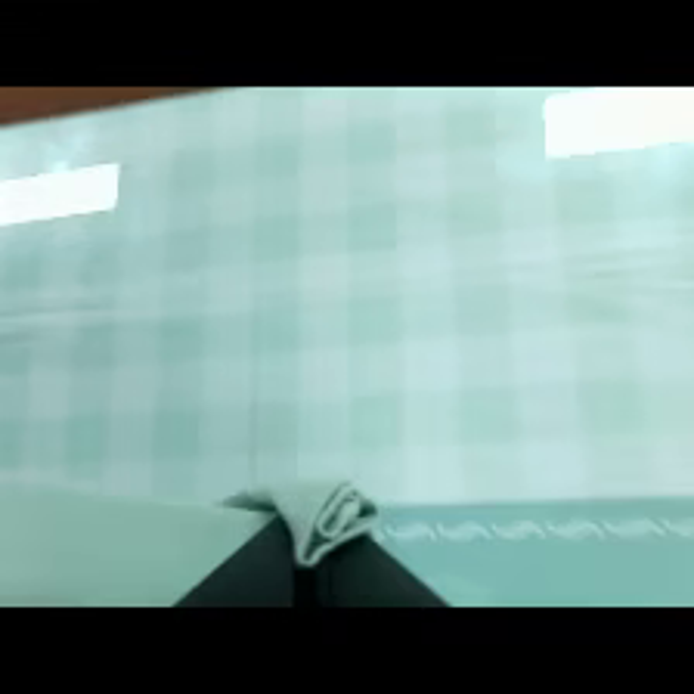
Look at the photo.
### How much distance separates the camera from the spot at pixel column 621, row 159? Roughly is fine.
21 inches

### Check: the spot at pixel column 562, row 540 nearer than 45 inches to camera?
yes

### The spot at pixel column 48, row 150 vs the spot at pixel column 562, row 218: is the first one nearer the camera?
no

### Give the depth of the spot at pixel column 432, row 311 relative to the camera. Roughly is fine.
21 inches

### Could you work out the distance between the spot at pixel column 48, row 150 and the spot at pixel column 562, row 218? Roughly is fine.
19 inches

